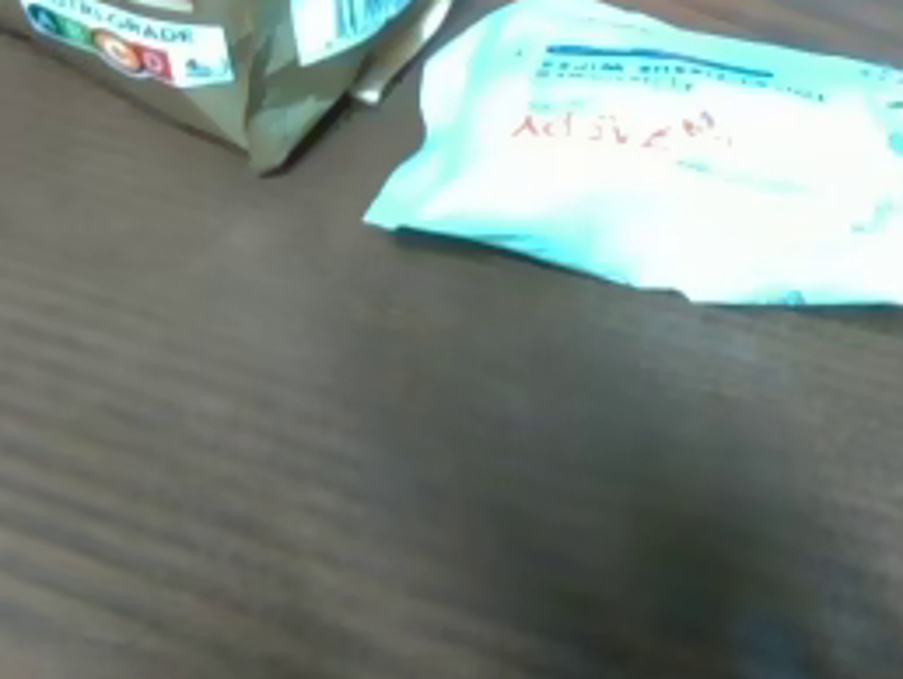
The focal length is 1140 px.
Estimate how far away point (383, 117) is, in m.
0.271
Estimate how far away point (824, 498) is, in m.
0.226
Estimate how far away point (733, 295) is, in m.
0.246
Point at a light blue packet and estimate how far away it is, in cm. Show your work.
Position in the image: (719, 169)
Edges: (661, 289), (720, 41)
Apparent size = sqrt((720 - 661)^2 + (289 - 41)^2) = 255 px
True size ≈ 5.6 cm
Distance = focal length * true size / apparent size = 1140 * 5.6 / 255 = 25.0 cm
